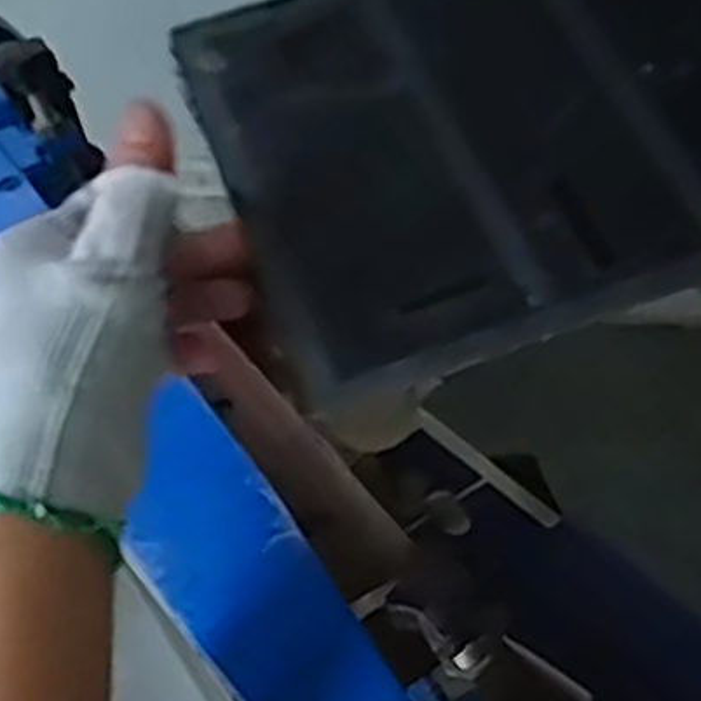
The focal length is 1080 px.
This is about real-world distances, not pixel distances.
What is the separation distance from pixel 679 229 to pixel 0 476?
22.1 cm

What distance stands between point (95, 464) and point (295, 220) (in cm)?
11.9

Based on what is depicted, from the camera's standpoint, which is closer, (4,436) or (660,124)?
(4,436)

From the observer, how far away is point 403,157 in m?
0.389

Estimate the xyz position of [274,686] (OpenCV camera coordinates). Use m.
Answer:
(-0.025, 0.110, 0.348)

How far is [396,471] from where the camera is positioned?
86.8cm

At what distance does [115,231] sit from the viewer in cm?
33.0

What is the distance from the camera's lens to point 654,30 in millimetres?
404

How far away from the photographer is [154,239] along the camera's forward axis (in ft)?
1.099

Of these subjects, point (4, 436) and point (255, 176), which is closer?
point (4, 436)

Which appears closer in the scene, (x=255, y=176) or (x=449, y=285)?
(x=449, y=285)

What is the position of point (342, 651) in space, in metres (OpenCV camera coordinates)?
(-0.003, 0.099, 0.352)

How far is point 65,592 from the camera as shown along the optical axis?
0.294m

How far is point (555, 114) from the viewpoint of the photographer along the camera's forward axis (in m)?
0.393

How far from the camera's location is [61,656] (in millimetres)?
290

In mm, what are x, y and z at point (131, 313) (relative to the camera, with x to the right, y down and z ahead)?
(-62, -10, 320)

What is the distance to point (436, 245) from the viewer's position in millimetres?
363

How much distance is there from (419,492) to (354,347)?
0.528 m

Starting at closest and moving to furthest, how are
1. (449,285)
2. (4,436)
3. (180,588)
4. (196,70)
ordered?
(4,436), (449,285), (180,588), (196,70)

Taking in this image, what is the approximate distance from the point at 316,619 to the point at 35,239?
0.152m

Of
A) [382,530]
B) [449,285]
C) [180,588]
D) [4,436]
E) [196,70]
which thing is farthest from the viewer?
[382,530]

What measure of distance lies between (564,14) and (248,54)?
0.122 metres
